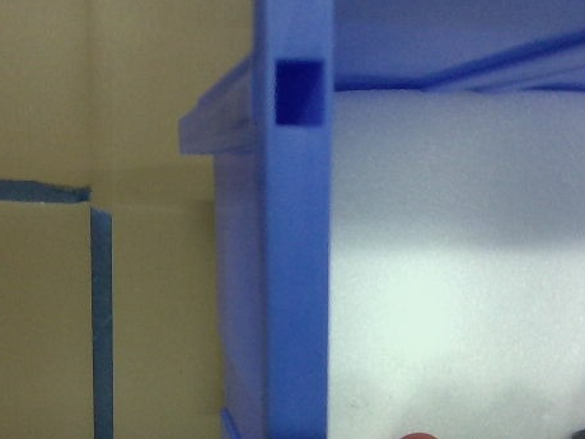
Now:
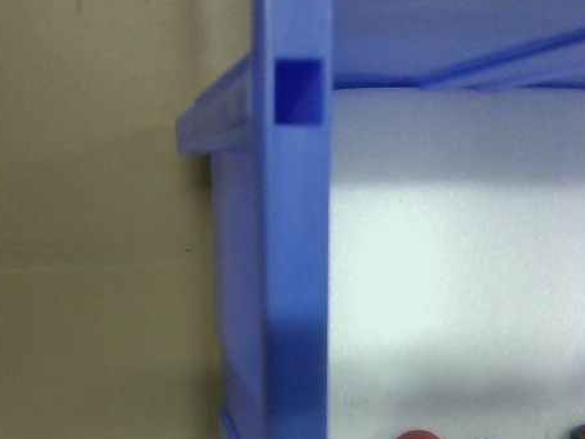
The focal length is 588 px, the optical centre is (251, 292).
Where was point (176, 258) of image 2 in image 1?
out of view
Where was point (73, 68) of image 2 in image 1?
out of view
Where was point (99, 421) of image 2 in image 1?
out of view
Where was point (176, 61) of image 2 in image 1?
out of view
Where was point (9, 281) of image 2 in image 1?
out of view
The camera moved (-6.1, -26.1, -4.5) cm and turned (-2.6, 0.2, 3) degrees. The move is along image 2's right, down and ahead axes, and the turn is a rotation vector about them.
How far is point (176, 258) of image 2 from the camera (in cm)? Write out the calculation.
In image 1: out of view, so can't triangulate
Depth by eye ≈ 26.0 cm
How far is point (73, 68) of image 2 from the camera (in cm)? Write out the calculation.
In image 1: out of view, so can't triangulate
Depth by eye ≈ 23.6 cm
